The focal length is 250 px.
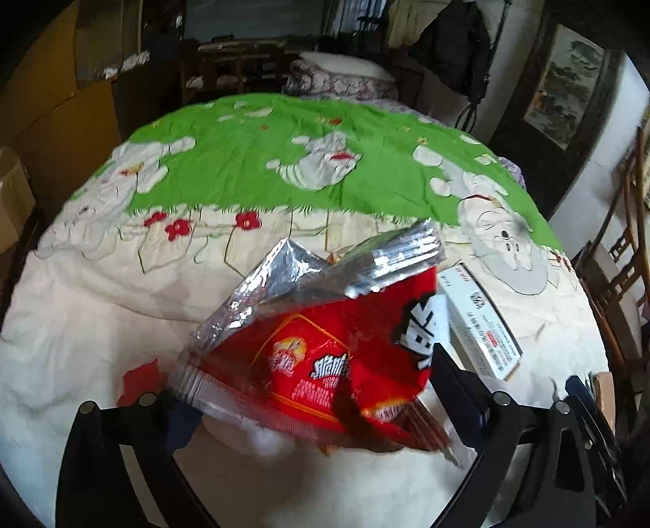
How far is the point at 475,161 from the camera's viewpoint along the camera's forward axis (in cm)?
43.5

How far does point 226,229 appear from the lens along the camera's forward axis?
0.211m

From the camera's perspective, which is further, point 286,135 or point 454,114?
point 454,114

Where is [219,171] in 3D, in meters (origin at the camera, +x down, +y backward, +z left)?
(-0.127, -0.264, 0.130)

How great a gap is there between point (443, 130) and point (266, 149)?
0.474m

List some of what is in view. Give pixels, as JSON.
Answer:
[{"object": "red wrapper", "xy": [325, 341]}, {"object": "quilt", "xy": [102, 305]}]

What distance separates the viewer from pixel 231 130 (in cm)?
34.1

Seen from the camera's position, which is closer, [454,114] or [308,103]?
[308,103]

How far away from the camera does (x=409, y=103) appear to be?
5.739 feet

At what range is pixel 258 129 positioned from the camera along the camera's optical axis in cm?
34.8

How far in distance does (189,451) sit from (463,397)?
15.1cm

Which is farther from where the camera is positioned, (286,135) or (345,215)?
(286,135)

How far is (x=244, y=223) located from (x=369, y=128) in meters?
0.310

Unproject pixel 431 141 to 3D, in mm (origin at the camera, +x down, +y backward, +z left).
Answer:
(-287, -442, -222)

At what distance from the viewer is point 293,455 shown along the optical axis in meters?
0.119

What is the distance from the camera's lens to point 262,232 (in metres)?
0.214

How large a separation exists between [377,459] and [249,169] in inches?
12.24

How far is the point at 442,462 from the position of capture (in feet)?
0.399
